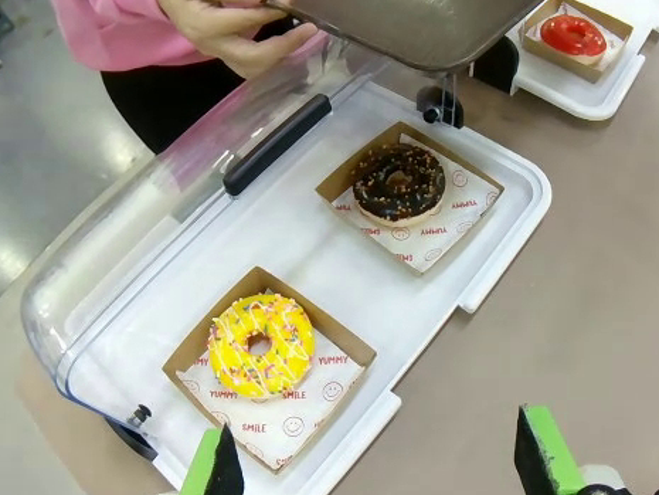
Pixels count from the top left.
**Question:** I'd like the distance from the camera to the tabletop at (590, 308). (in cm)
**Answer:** 44 centimetres

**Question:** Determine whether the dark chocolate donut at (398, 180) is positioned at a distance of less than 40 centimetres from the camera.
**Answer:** no

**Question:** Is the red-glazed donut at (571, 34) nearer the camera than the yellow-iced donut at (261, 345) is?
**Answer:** no

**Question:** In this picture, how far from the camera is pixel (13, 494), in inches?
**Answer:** 47 inches

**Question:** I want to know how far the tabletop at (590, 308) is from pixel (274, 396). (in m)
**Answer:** 0.30 metres

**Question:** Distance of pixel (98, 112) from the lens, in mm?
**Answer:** 2065 millimetres

